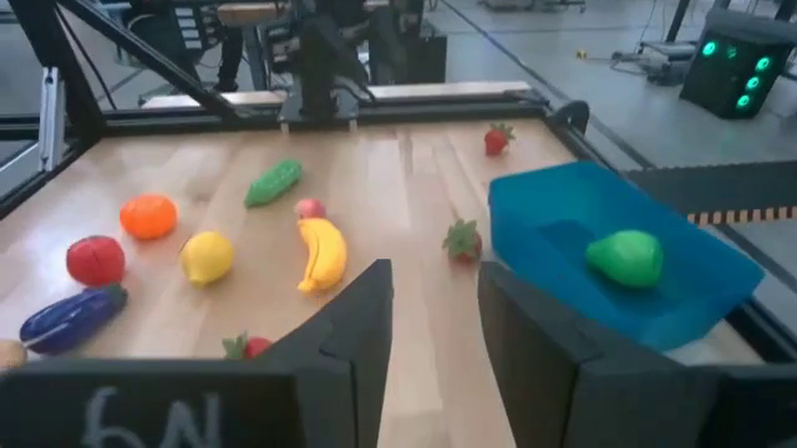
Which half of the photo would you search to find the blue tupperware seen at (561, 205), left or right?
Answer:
Right
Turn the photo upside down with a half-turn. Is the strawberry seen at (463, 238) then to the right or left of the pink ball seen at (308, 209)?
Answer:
Left
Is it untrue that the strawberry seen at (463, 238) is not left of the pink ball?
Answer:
No
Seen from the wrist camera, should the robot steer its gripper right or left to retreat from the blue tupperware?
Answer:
Left
